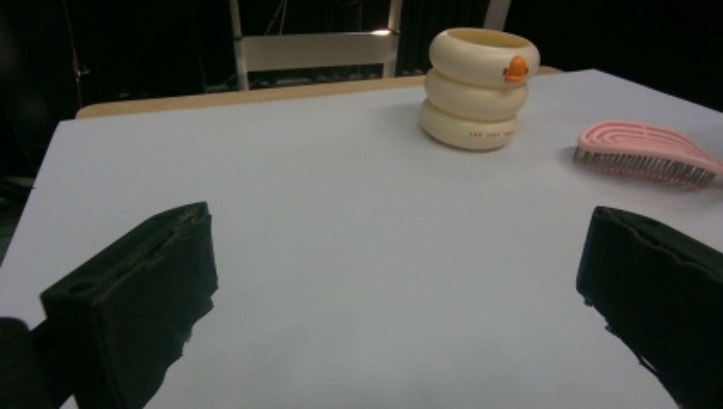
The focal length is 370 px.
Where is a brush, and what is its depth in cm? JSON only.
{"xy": [648, 154], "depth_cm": 33.8}
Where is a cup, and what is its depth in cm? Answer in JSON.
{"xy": [478, 89], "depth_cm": 33.7}
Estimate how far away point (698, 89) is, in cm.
105.6
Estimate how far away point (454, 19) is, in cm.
231.2
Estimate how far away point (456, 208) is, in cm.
29.5
